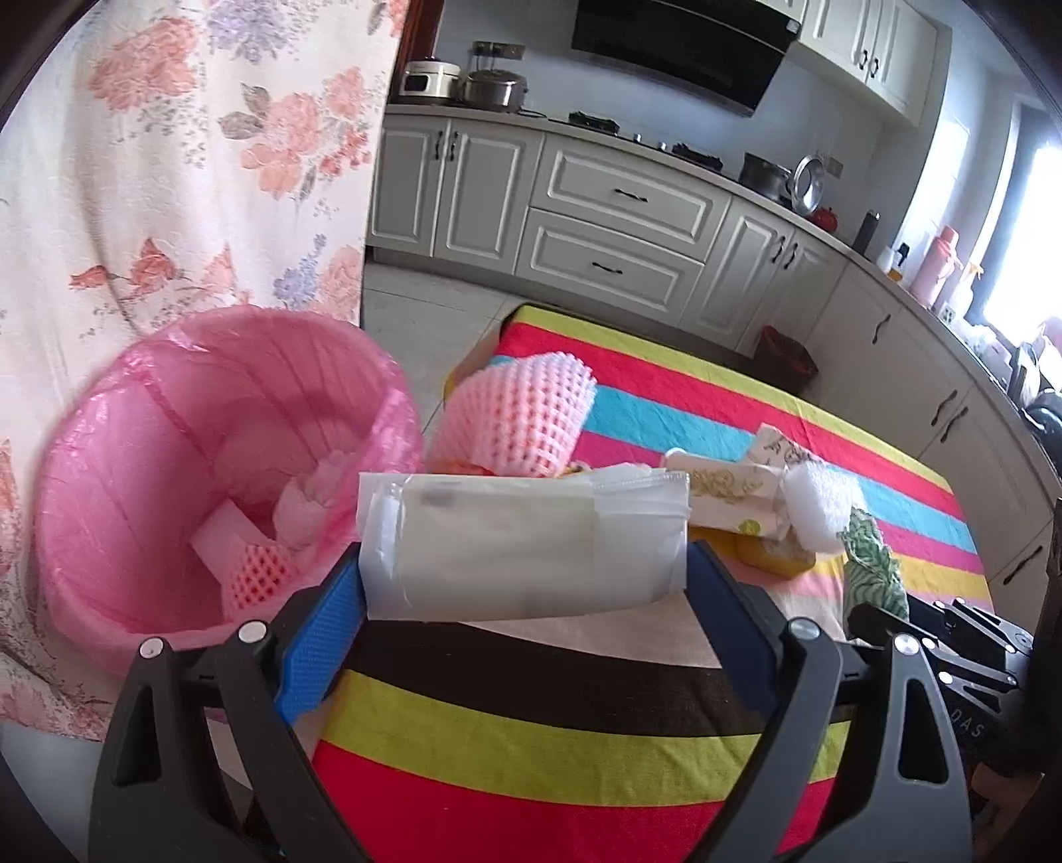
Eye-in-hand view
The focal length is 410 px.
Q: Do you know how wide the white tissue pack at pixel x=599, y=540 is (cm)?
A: 4 cm
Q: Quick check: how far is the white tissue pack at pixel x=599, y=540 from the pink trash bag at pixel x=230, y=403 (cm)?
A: 31 cm
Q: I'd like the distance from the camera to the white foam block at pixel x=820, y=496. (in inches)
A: 8 in
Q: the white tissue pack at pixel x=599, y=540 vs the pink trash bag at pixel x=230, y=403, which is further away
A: The pink trash bag
